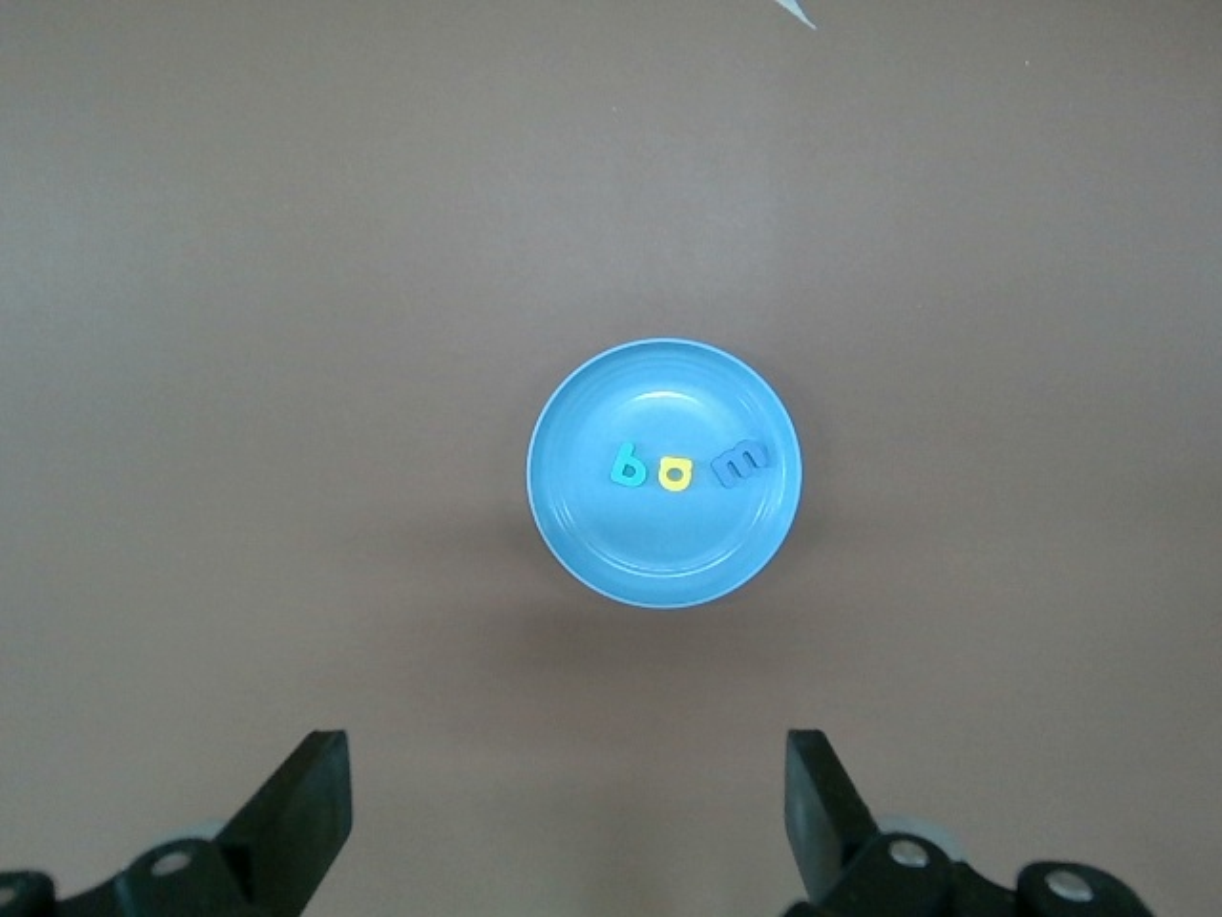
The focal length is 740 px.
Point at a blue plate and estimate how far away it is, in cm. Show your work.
Position in the image: (663, 459)
Edges: (568, 569), (760, 377)
Span in pixels = √((760 − 568)² + (569 − 377)²) = 272 px
Physical span ≈ 19.5 cm
Distance from the camera = focal length × physical span ÷ span in pixels = 740 × 19.5 ÷ 272 = 53.1 cm
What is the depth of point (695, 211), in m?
0.53
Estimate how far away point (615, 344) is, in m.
0.54
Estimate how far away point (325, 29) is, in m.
0.52
